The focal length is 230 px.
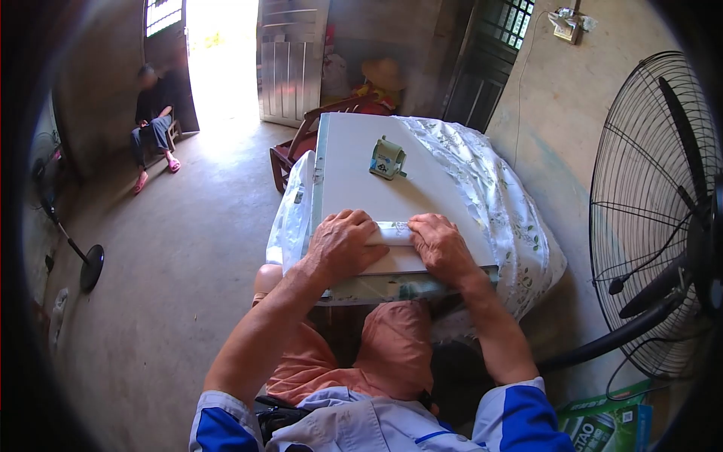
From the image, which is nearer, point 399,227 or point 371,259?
point 371,259

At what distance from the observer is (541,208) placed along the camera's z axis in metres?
0.646

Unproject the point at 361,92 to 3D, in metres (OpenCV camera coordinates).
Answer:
(-0.131, -1.088, 1.607)

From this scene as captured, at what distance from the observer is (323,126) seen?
26.01 inches

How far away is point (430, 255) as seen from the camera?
0.368 m

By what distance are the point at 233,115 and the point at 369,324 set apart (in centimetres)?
215.6

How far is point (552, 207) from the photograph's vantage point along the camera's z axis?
594 millimetres

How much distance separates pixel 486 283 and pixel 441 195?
303mm

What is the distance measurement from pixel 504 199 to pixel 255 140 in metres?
1.776

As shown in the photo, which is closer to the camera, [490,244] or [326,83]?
[490,244]

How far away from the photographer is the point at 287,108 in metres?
1.562

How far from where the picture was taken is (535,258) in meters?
0.423

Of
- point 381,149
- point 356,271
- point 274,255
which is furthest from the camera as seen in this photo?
point 274,255

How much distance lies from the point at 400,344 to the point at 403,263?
0.241 metres

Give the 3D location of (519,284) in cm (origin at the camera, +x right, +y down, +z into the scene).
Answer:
(30.1, 11.8, 41.6)

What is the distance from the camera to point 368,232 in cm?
35.8

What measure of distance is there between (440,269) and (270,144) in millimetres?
1680

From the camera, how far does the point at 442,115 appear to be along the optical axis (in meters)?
1.660

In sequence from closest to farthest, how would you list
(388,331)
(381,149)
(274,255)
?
(381,149) → (388,331) → (274,255)

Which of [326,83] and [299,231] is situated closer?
[299,231]

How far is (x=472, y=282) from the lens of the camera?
12.94 inches

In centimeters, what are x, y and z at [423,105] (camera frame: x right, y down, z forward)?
(36.7, -99.7, 164.8)

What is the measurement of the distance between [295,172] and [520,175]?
30.43 inches
